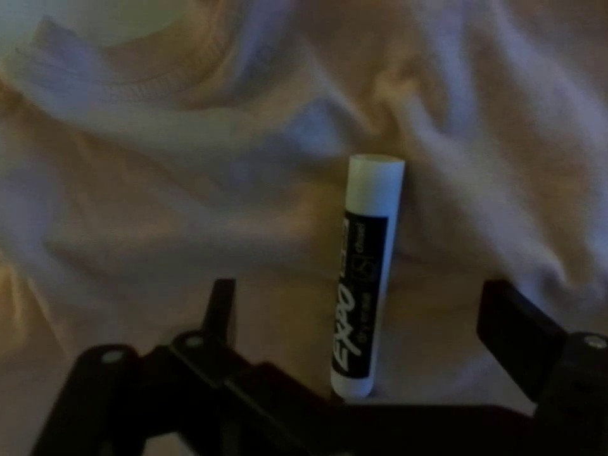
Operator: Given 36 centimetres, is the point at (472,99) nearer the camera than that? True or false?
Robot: true
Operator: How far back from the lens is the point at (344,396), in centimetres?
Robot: 19.2 centimetres
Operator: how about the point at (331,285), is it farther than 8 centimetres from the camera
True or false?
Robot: true
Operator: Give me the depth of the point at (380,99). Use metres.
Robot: 0.163 metres
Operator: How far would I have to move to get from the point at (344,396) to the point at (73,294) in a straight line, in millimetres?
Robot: 126 millimetres
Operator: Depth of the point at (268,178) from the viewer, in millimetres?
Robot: 178 millimetres
